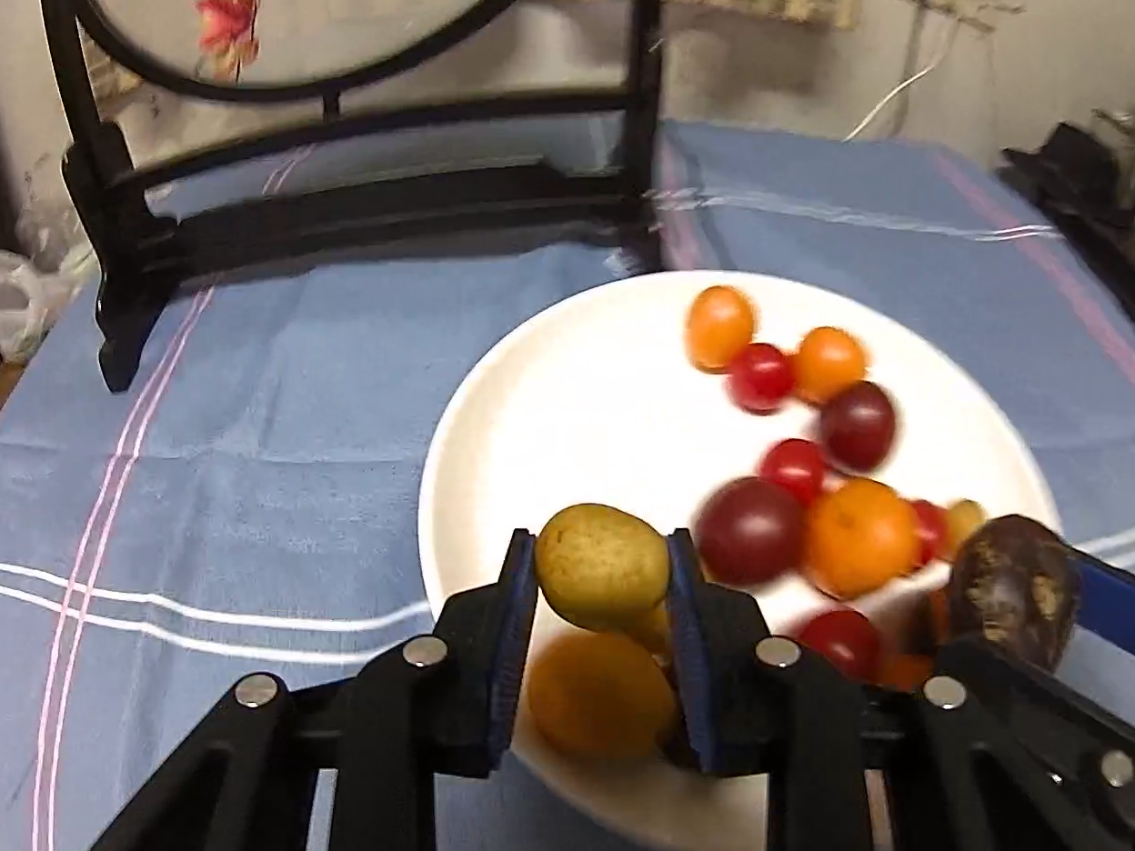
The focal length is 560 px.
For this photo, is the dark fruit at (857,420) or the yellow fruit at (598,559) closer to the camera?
The yellow fruit
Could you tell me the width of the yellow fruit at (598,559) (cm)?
Approximately 2.7 cm
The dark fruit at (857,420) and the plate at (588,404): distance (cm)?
Approximately 11.2 cm
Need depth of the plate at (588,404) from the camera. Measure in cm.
Approximately 23.8 cm
